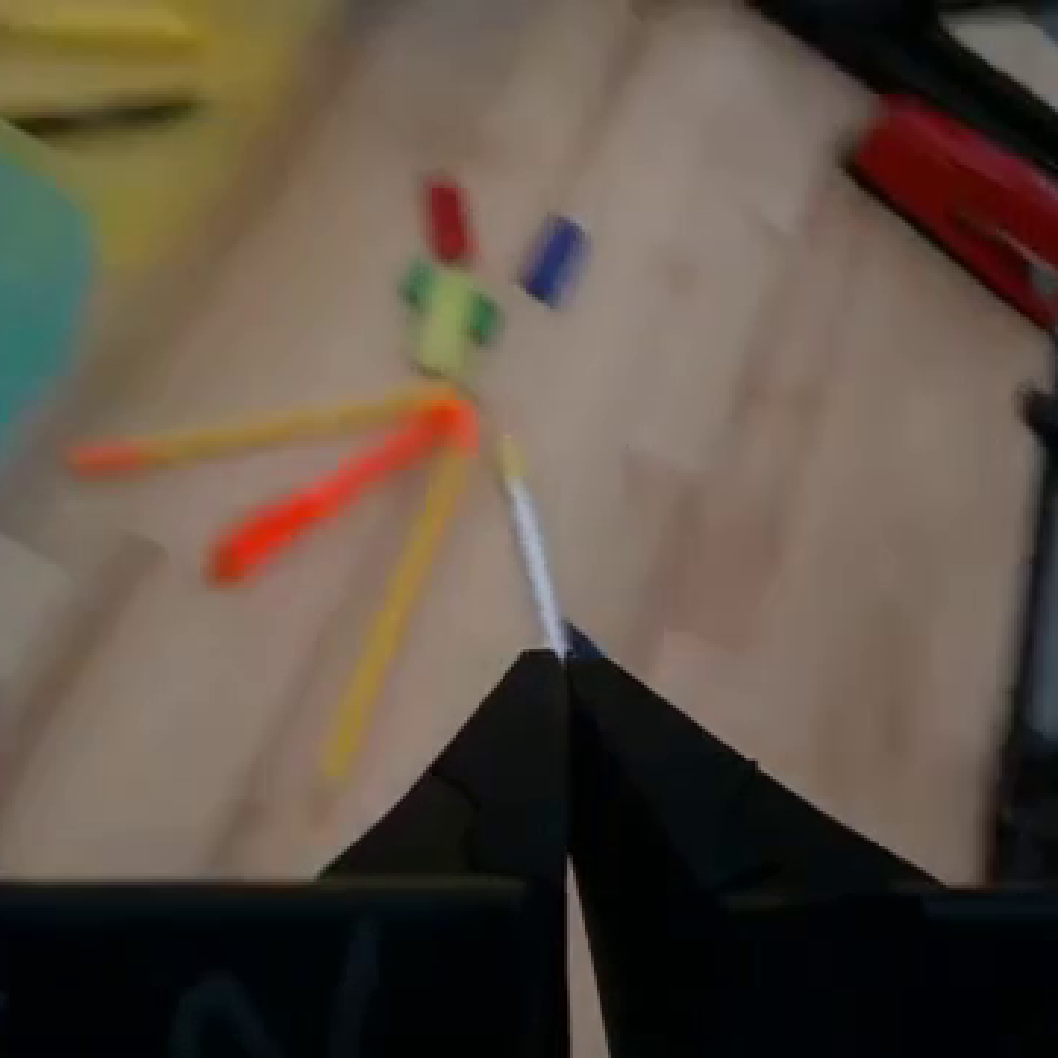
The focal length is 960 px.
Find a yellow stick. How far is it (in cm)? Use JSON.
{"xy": [451, 474], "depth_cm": 42.8}
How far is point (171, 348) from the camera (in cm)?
40.3
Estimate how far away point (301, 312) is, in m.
0.432
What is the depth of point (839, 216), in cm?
58.6
